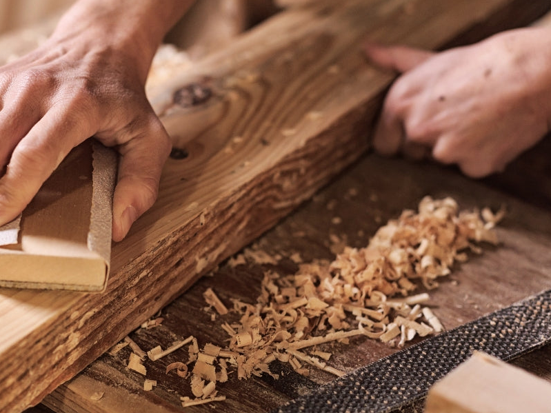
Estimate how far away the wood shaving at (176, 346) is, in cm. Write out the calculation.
Opposite edges: (148, 357), (193, 336)
True size ≈ 2.5 cm
Size in pixels = √((193 - 148)² + (357 - 336)²) = 50 px
Focal length ≈ 1750 px
Distance from the camera = focal length · true size / size in pixels = 1750 · 2.5 / 50 = 87.5 cm
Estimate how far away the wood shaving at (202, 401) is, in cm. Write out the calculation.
Opposite edges: (181, 403), (224, 396)
True size ≈ 2.2 cm
Size in pixels = √((224 - 181)² + (403 - 396)²) = 44 px
Distance from the camera = focal length · true size / size in pixels = 1750 · 2.2 / 44 = 87.5 cm
